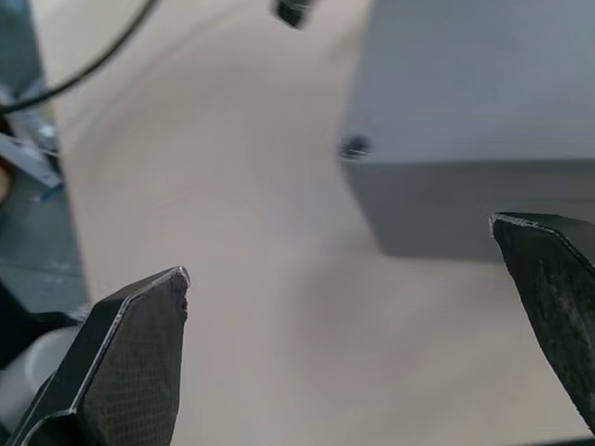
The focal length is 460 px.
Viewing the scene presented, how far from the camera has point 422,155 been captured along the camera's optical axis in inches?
4.44

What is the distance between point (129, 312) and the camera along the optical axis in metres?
0.076

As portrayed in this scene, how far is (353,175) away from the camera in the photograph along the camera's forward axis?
4.94 inches

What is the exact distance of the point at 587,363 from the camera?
0.071 metres

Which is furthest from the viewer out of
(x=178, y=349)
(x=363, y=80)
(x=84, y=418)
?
(x=363, y=80)

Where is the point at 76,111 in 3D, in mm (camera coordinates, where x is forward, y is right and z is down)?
(281, -134, -67)

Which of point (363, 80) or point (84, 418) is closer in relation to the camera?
point (84, 418)

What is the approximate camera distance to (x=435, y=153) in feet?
0.365

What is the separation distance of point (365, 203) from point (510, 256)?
0.158ft

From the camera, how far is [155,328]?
84mm

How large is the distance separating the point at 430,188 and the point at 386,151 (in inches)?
0.63

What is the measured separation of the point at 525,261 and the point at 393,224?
0.055m

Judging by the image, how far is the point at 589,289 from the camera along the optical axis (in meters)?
0.068

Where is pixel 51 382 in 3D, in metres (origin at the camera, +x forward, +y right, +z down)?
(0.064, -0.034, 0.022)

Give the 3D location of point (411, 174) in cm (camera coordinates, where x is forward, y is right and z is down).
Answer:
(11.8, 2.9, -1.2)

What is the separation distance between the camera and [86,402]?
61 mm

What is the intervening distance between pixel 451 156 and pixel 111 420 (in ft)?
0.290

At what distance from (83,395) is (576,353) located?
0.247ft

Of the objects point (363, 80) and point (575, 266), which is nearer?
point (575, 266)

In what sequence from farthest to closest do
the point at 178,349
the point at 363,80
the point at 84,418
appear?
the point at 363,80, the point at 178,349, the point at 84,418

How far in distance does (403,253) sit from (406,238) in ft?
0.036

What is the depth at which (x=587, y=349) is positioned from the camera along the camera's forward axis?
0.232 ft
